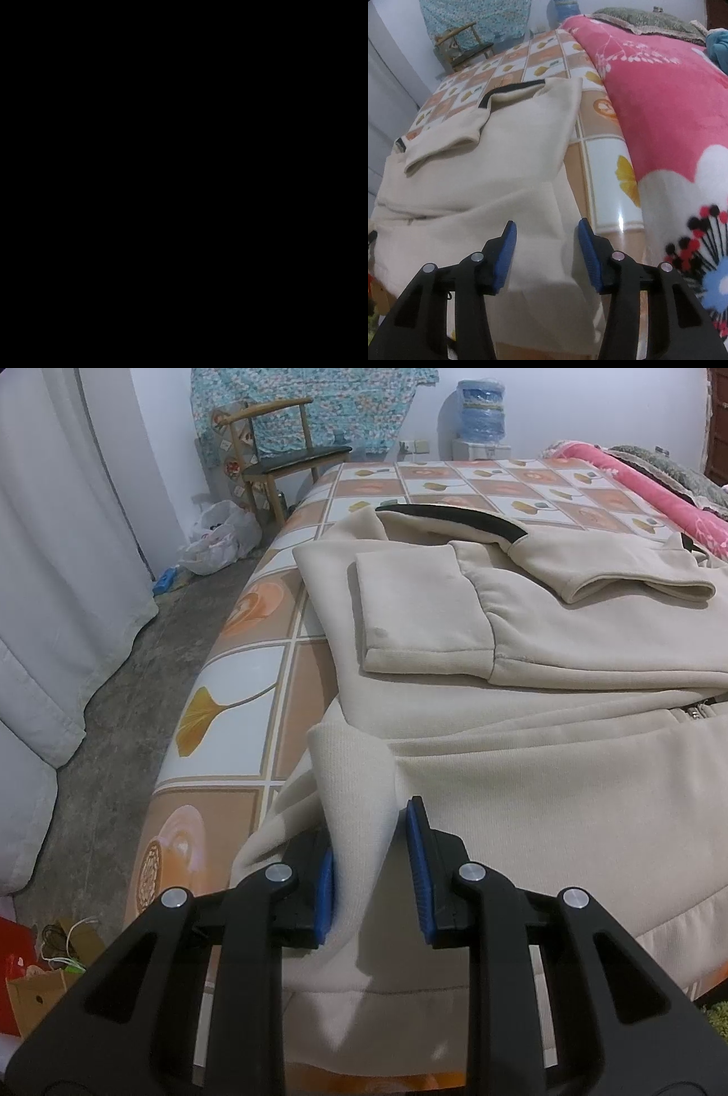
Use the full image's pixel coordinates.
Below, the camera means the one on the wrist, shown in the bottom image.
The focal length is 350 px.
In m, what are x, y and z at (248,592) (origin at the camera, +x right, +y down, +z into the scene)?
(-0.096, -0.114, 0.256)

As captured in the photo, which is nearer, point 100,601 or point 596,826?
point 596,826

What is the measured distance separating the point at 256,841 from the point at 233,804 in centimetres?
3.3

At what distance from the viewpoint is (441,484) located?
15.31 inches

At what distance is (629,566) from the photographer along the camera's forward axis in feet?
0.568

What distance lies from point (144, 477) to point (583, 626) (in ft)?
5.768

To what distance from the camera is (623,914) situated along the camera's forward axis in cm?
8.7

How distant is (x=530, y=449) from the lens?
1.274 metres

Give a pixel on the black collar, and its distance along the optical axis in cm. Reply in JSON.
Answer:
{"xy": [452, 516], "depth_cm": 21.3}

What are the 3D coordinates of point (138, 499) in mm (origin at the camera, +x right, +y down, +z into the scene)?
(-1062, -1063, 1060)

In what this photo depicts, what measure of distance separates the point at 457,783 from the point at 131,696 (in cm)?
114.2

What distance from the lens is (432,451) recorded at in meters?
1.461

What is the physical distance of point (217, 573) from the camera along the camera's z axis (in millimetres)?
1321

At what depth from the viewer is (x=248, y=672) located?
193 millimetres

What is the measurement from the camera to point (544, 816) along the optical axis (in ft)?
0.381

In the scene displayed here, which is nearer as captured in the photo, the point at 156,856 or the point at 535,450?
the point at 156,856

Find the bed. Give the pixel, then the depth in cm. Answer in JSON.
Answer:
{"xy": [262, 681], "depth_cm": 18.7}

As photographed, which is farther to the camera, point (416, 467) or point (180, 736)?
point (416, 467)

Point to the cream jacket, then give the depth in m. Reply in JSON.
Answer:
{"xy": [569, 660], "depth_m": 0.146}

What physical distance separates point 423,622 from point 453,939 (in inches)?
5.61
